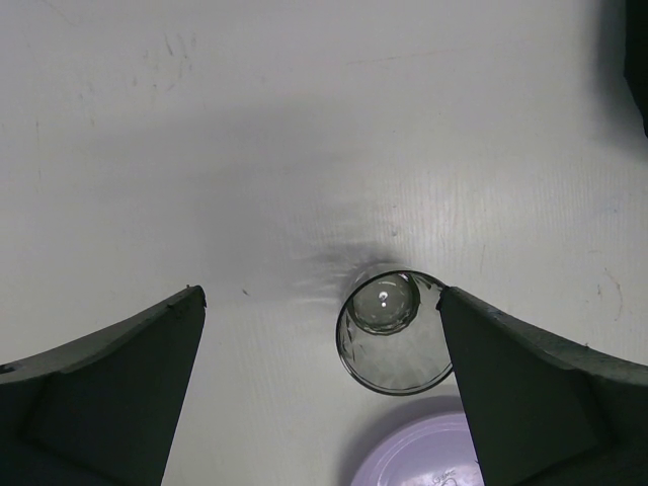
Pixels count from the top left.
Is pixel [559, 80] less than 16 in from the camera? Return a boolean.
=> true
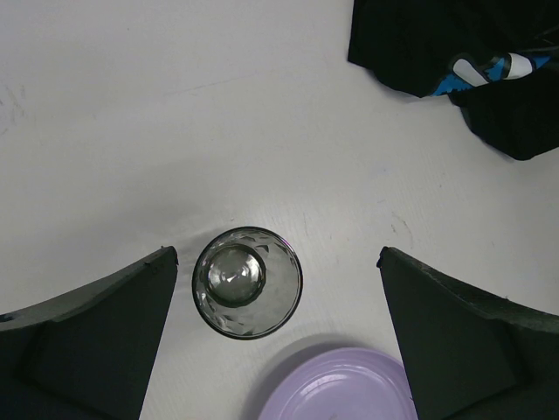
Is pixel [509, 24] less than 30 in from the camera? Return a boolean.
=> true
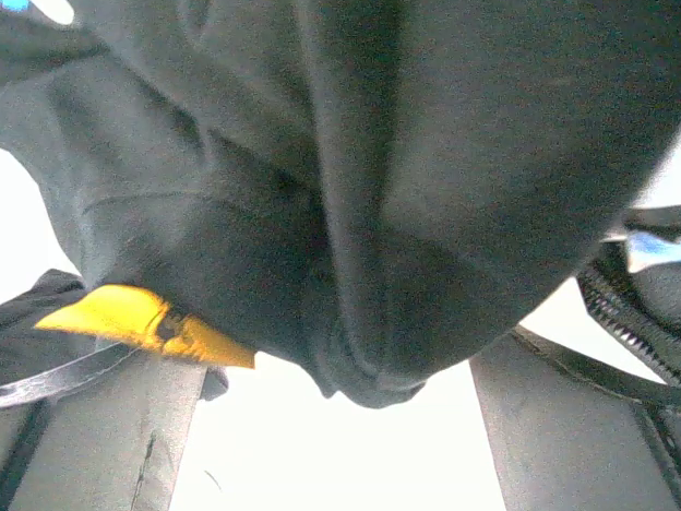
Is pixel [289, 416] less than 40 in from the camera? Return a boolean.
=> true
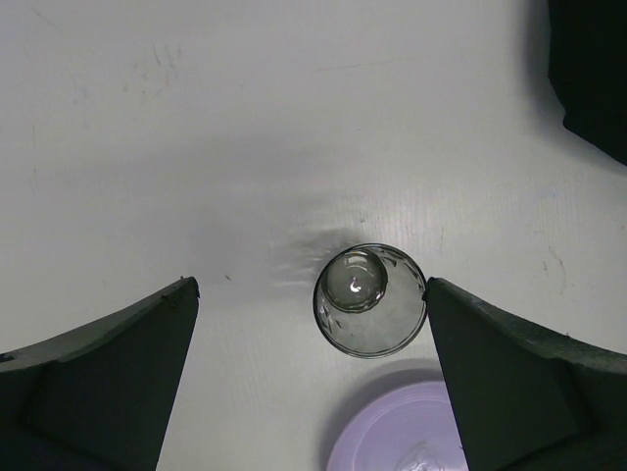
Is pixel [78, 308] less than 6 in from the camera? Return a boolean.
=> false
